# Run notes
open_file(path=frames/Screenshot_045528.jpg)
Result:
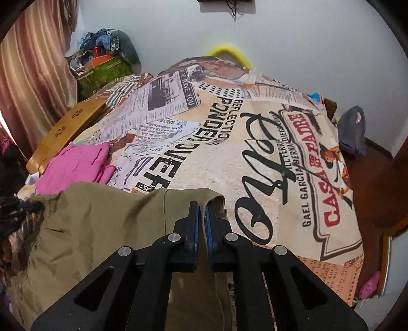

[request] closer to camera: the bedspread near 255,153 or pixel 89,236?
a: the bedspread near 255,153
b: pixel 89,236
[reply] b
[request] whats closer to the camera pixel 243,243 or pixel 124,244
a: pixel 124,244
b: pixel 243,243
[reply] b
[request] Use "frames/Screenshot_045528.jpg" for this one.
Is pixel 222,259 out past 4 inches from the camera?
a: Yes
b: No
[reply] b
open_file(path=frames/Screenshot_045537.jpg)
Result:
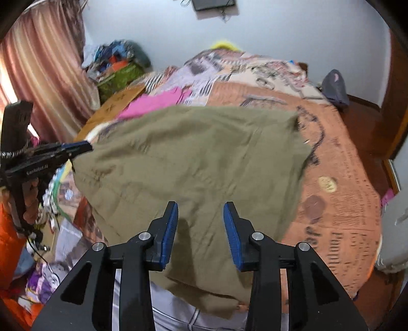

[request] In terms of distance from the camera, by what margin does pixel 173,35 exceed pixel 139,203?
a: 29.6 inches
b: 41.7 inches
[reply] b
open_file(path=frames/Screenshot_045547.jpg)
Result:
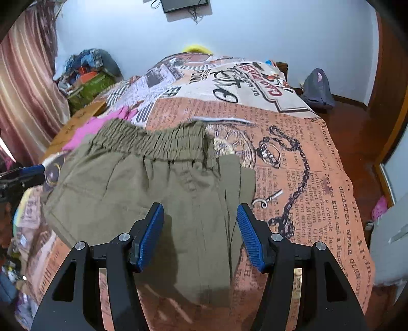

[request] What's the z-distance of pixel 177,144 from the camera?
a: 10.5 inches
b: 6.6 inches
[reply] b
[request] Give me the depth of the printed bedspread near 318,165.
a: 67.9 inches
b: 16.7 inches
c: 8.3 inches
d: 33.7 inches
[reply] c
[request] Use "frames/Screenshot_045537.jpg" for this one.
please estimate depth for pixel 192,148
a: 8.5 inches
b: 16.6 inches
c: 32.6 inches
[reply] a
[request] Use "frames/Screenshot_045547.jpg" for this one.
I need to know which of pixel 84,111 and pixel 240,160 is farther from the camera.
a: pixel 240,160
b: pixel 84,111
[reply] b
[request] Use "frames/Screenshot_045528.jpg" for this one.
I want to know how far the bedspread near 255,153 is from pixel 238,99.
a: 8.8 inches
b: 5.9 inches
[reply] a
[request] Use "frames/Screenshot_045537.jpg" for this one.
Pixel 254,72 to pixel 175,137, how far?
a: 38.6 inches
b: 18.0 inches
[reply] b
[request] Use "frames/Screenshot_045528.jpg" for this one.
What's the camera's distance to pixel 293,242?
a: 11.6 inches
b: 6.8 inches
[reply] b
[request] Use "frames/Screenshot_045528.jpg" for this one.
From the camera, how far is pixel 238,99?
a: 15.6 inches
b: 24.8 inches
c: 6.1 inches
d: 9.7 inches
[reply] a
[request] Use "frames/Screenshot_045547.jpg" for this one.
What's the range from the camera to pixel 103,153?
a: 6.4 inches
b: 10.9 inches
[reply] a
